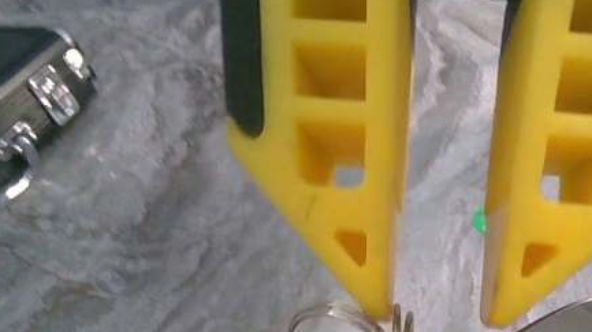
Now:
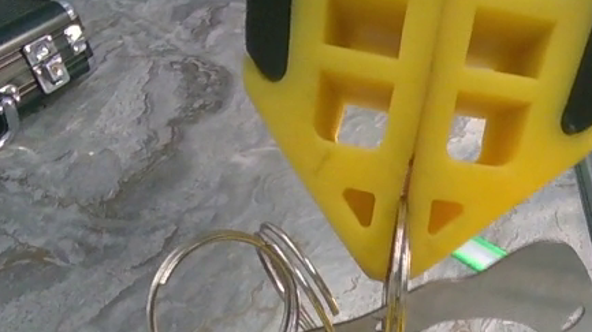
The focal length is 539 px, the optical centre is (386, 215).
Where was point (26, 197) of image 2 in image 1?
[60, 233]
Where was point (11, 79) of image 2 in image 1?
[22, 115]
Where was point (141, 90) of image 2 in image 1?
[150, 106]
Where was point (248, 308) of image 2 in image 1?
[291, 315]
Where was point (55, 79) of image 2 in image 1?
[66, 110]
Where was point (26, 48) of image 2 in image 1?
[31, 82]
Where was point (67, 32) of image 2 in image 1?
[68, 59]
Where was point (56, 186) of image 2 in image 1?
[86, 217]
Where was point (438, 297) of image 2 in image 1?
moved
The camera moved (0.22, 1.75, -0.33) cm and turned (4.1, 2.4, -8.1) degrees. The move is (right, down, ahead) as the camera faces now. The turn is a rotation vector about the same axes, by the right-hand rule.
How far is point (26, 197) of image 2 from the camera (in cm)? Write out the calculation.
Same point in image 1: (60, 233)
Lens distortion: small
Corrected for the turn = (60, 233) rotated by (-4.1, -2.4, 8.1) degrees = (26, 223)
Disparity in y = 223 - 197 = 26 px
Pixels from centre = 223 - 215 = 8 px
Depth = (focal length * move down - pixels from centre * move ahead) / disparity = (539 * 1.75 - 8 * (-0.33)) / 26 = (943.25 - (-2.64)) / 26 = 945.89 / 26 = 36.4 cm
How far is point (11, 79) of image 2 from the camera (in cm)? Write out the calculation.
Same point in image 1: (22, 115)
Lens distortion: too large to triangulate
Depth ≈ 40.0 cm
